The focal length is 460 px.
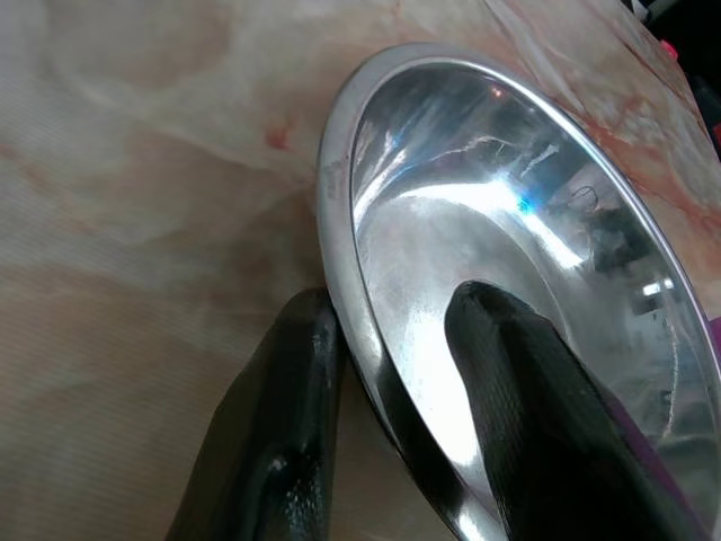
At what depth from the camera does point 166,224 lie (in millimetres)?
121

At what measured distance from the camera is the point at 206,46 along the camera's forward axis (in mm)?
158

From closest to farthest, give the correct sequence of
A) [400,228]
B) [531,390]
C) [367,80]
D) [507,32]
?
[531,390] < [367,80] < [400,228] < [507,32]

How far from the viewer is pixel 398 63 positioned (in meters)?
0.14

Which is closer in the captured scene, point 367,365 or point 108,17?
point 367,365

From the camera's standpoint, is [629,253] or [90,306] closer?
[90,306]

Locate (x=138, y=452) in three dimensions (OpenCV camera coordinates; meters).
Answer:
(-0.047, 0.038, 0.096)

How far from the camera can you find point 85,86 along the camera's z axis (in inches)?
4.98

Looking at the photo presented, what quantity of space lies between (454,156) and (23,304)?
0.14 metres

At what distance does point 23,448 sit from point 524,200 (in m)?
0.18

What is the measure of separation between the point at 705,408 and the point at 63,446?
7.67 inches

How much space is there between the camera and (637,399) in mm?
174

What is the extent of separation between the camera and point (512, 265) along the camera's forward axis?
0.635 ft

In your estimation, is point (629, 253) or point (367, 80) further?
point (629, 253)

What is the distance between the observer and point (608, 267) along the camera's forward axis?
19.4 cm

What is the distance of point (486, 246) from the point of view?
189mm

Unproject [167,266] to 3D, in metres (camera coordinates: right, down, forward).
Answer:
(-0.050, -0.002, 0.116)

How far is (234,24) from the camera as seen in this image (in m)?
0.17

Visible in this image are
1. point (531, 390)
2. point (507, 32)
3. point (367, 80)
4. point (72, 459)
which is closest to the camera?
point (531, 390)

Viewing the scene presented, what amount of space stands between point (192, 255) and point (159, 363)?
30 millimetres

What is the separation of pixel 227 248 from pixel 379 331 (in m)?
0.06

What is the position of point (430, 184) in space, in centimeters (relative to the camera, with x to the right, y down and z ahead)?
(2.6, -3.4, 17.7)

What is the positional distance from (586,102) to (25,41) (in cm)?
35.0
